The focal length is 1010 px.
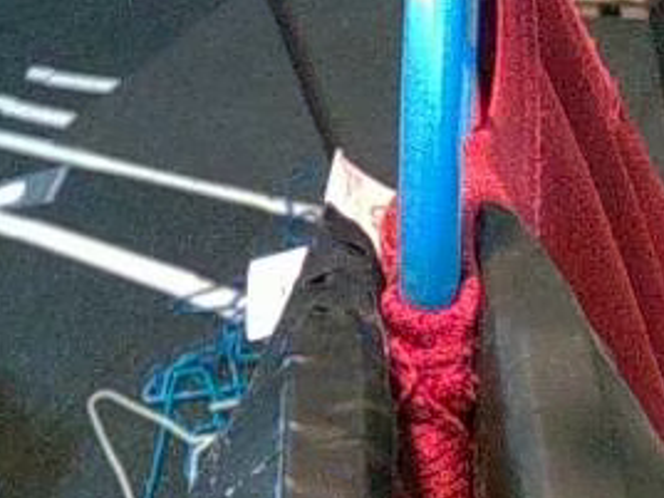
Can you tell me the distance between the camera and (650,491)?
0.225 feet

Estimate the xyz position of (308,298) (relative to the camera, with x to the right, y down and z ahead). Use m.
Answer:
(-0.002, 0.004, 0.082)

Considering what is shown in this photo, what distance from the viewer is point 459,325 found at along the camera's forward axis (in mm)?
82

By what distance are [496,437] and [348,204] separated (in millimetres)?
36

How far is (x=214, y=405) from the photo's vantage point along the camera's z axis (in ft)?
3.931

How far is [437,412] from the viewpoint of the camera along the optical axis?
0.081 meters

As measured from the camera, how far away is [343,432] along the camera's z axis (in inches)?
2.78

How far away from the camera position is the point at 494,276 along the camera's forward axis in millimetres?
83

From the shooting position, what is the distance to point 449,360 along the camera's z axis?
0.081 m

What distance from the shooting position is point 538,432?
70 mm

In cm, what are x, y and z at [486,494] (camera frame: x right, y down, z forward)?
(1.1, 1.7, 7.2)

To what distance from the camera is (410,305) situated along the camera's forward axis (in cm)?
8.4

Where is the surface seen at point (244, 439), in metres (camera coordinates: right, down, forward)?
(-0.006, 0.013, 0.073)
